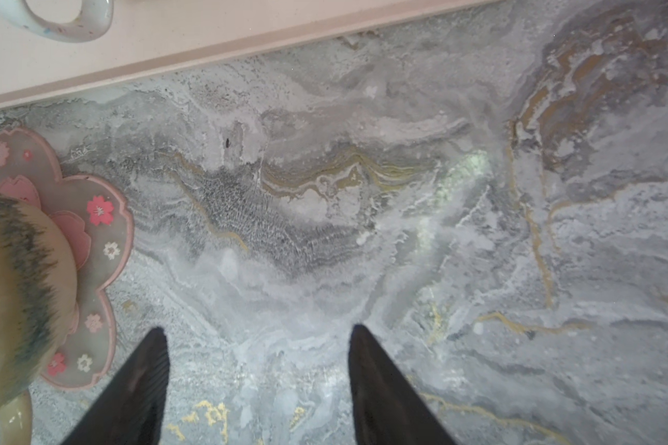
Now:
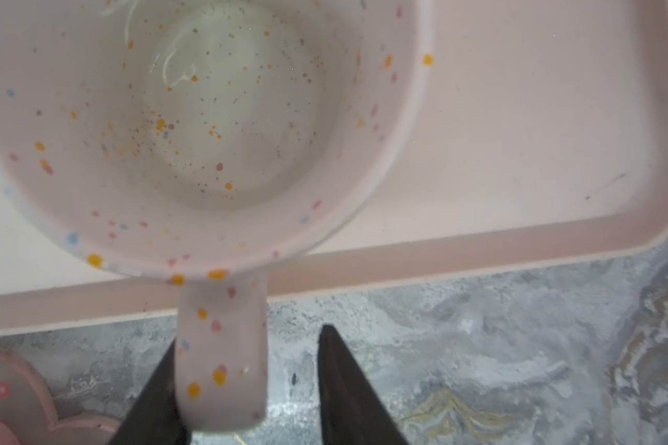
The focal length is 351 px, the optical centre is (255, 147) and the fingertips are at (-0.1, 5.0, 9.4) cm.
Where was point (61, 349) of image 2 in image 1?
[64, 128]
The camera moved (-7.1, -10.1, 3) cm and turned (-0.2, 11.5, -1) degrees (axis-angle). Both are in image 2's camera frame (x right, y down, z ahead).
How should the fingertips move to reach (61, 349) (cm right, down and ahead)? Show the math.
Match in image 1: (64, 128)
Lens distortion: small
Corrected for the turn = (64, 128) rotated by (0.2, -11.5, 1) degrees = (-40, 119)
Parallax in y = 119 - 349 = -230 px
Pixels from centre = 119 - 147 = -28 px
Depth = (focal length · move down - pixels from centre · move ahead) / parallax = (351 · (-10.1) - (-28) · 3) / (-230) = (-3545.1 - (-84)) / (-230) = -3461.1 / (-230) = 15.0 cm
Right of the camera ≈ -8.3 cm
Down from the camera ≈ 8.1 cm
From the fingertips = (right, down, depth) - fingertips = (-8.3, 8.1, 15.0) - (-0.1, 5.0, 9.4) = (-8.2, 3.1, 5.6) cm
Between the fingers? no
